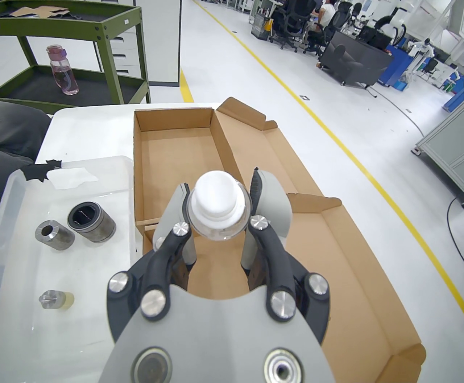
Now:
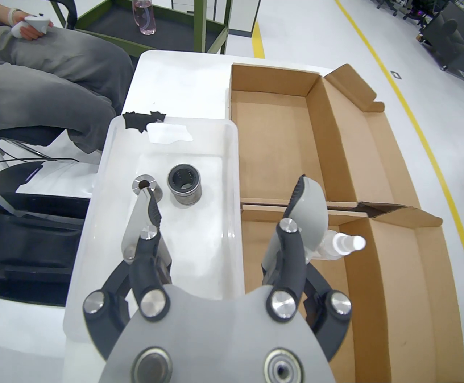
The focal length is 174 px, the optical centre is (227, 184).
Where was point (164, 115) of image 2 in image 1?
[60, 161]
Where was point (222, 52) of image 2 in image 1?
[148, 101]
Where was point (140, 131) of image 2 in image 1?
[41, 180]
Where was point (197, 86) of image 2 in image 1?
[109, 133]
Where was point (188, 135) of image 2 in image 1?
[91, 176]
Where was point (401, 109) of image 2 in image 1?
[315, 123]
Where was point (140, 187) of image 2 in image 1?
[44, 233]
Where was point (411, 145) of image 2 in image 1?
[330, 149]
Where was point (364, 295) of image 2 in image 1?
hidden
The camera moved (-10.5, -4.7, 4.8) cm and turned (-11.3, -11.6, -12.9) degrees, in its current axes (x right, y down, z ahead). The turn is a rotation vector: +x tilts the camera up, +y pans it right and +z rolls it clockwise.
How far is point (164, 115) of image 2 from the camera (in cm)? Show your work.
Match in image 1: (60, 161)
Lens distortion: too large to triangulate
Depth ≈ 26.8 cm
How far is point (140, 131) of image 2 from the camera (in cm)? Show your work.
Match in image 1: (41, 180)
Lens distortion: too large to triangulate
Depth ≈ 28.9 cm
